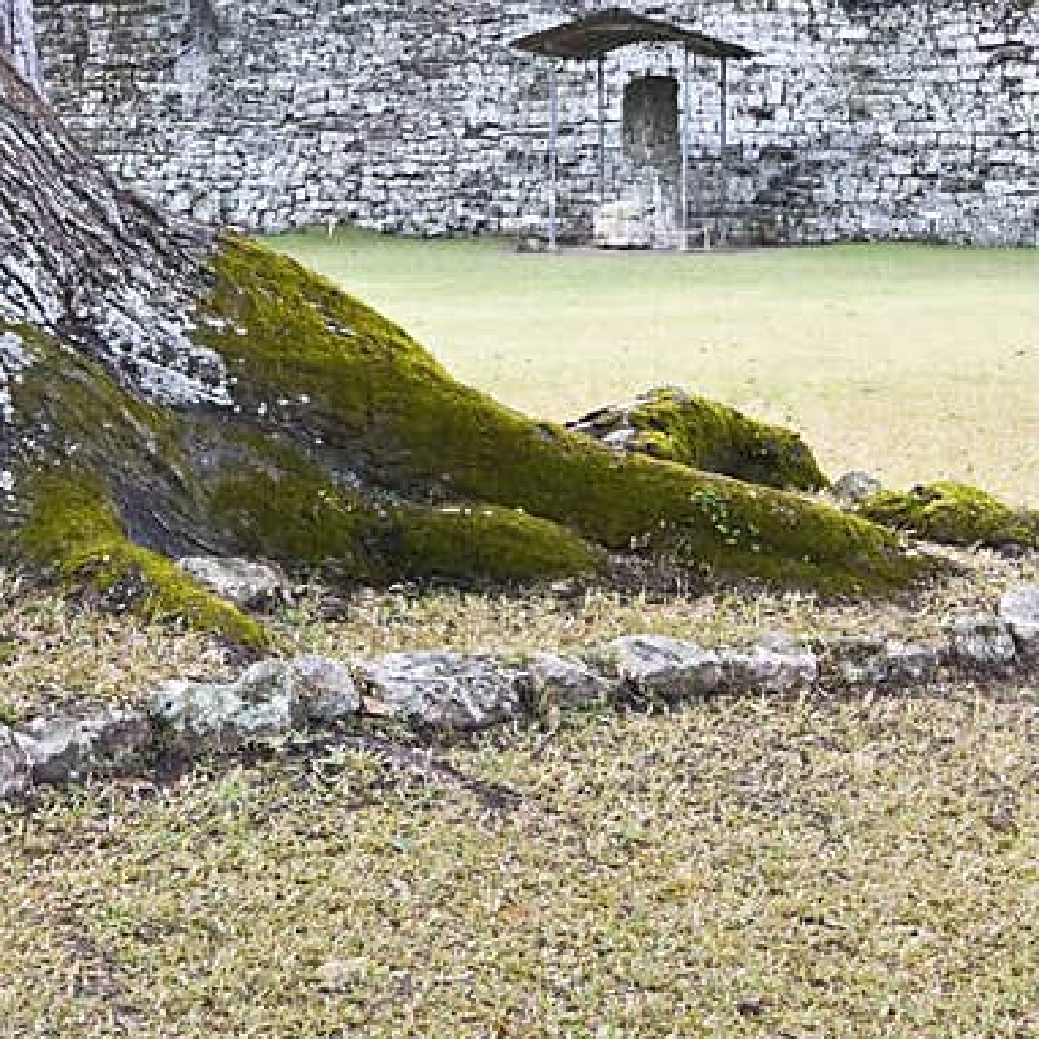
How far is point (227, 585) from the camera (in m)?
4.53
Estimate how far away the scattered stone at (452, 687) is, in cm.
399.2
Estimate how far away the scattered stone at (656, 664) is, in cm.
427.0
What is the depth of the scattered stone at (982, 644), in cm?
464.1
